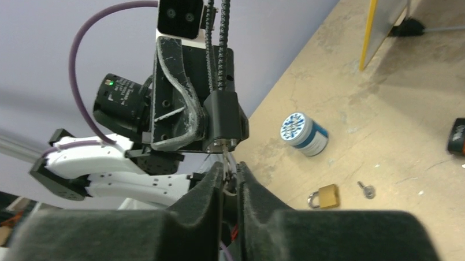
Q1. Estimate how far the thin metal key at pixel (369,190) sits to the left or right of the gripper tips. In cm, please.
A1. 21 centimetres right to line up with the thin metal key at pixel (369,190).

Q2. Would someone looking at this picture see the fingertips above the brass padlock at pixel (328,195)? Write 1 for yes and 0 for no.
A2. 1.

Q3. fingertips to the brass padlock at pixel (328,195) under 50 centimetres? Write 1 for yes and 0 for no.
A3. 1

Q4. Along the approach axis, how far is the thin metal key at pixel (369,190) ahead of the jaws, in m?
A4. 0.09 metres.

